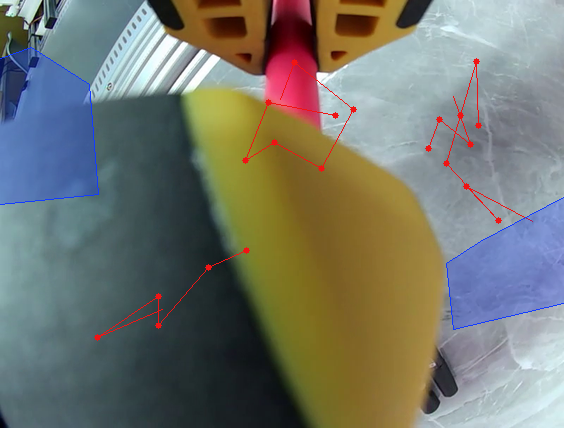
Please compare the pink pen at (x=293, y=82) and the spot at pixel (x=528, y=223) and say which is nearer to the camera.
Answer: The pink pen at (x=293, y=82)
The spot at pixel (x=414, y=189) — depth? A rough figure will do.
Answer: 18 cm
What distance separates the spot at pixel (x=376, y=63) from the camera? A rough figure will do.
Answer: 18 cm
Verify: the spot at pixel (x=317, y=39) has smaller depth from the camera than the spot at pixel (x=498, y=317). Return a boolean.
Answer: True
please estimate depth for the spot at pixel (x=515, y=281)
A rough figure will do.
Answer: 16 cm
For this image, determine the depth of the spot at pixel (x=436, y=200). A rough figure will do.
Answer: 18 cm
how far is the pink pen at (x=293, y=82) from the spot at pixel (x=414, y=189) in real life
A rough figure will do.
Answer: 14 cm
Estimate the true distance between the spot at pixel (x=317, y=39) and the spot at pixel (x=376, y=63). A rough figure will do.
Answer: 14 cm
